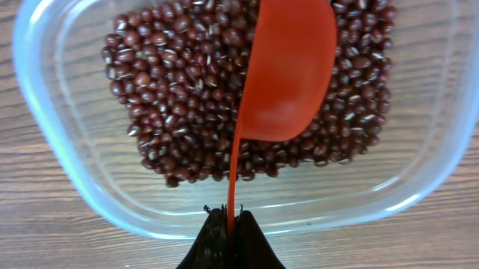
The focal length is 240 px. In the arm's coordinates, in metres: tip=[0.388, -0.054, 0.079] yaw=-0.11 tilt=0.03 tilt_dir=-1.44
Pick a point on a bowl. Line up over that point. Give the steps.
Bowl: pixel (337, 195)
Going straight down, the gripper lands at: (237, 161)
Error right in the picture ≈ 0.082 m
Error up in the picture ≈ -0.058 m
Picture right, in the arm's axes = (cos(yaw), sin(yaw)) = (cos(-0.11), sin(-0.11)) = (0.994, -0.110)
Picture up, in the arm's axes = (-sin(yaw), cos(yaw)) = (0.110, 0.994)
Move = error right × picture right + error up × picture up = 0.082 × (0.994, -0.110) + (-0.058) × (0.110, 0.994) = (0.075, -0.067) m
Target = tip + move = (0.388, -0.054) + (0.075, -0.067) = (0.463, -0.121) m
Distance to move = √(0.075² + (-0.067)²) = 0.101 m
Lined up before the move (within 0.02 m)? 0.101 ≥ 0.02, so no
